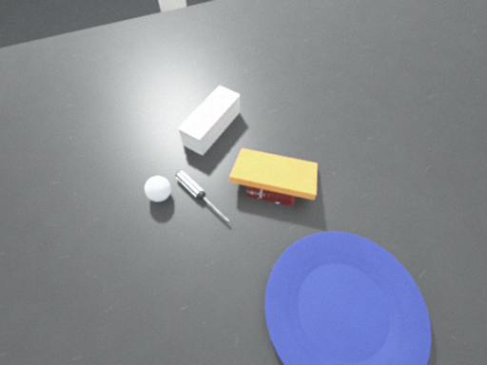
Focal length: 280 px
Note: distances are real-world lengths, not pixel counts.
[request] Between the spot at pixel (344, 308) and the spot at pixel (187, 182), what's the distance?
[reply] around 34 centimeters
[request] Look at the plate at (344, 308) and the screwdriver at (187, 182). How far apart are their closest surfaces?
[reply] around 11 centimeters
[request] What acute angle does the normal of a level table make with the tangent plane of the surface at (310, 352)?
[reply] around 72 degrees
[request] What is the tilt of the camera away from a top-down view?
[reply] around 31 degrees
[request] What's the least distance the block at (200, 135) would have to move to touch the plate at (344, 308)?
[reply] around 26 centimeters
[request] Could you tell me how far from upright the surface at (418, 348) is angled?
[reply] around 77 degrees
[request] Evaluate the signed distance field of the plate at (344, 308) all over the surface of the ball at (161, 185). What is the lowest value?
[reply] around 23 centimeters
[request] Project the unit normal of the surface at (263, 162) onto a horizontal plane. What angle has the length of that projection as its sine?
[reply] around 20 degrees
